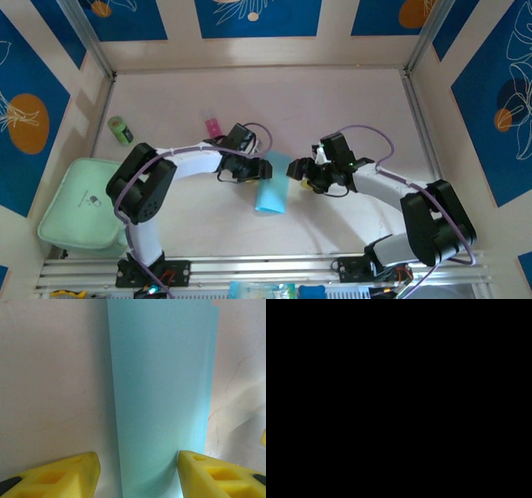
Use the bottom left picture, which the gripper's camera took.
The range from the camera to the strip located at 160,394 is 100 millimetres.
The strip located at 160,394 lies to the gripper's right.
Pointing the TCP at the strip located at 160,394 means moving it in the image up.
